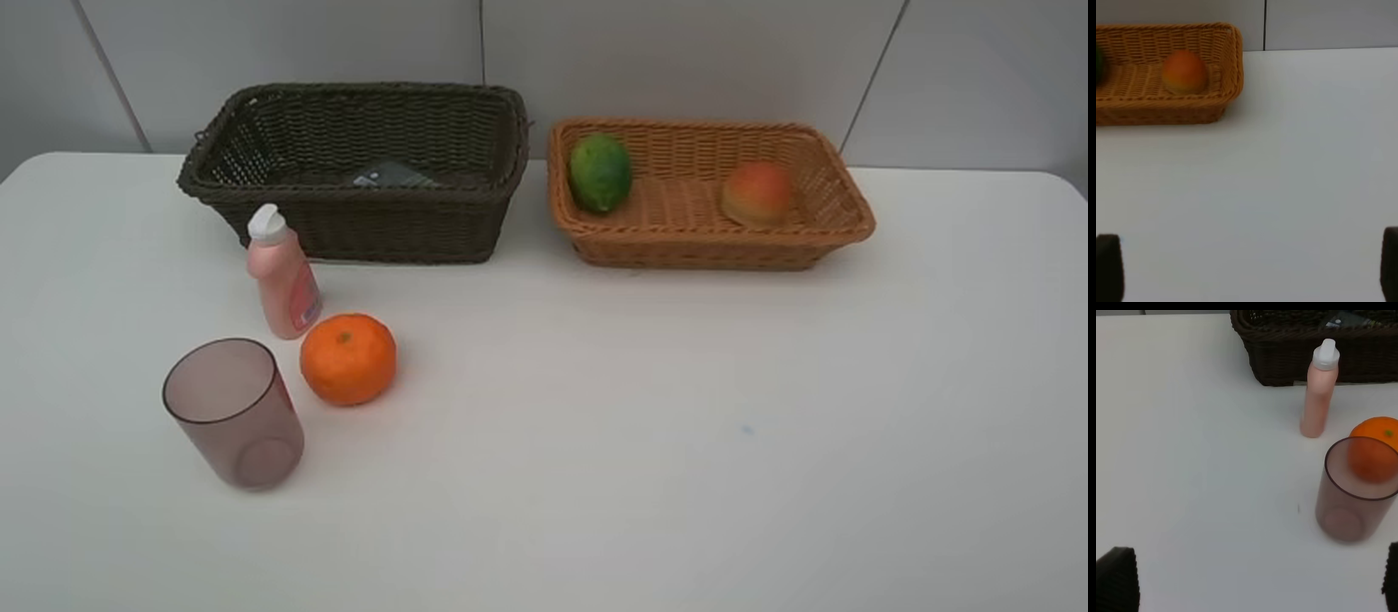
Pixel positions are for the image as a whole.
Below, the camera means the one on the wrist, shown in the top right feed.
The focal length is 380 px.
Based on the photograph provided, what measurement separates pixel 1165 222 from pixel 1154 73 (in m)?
0.288

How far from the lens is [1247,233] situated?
0.420 metres

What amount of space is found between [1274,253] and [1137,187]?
186 mm

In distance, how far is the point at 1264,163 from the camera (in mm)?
490

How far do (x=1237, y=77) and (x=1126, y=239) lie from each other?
0.252 meters

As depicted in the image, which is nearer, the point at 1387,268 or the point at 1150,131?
the point at 1387,268

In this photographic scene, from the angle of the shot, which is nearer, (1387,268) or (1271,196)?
(1387,268)

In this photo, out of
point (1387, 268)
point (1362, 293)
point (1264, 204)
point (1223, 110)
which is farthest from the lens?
point (1223, 110)

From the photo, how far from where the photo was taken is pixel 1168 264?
15.64 inches

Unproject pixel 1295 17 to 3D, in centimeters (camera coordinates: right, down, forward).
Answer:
(8.0, -21.9, 63.2)

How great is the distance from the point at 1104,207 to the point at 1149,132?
13.1 centimetres

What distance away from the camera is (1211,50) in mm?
632

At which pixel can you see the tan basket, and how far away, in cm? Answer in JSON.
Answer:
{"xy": [1133, 110], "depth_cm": 50.2}

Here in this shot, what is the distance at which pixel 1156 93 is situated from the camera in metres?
0.584

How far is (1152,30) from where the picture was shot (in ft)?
1.997

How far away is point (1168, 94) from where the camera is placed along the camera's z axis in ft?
1.891

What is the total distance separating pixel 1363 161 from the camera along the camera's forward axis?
489mm

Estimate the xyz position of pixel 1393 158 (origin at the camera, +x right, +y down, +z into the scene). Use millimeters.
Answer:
(187, 9, 492)

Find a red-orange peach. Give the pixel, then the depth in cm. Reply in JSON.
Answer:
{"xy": [1184, 72], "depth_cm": 54.4}
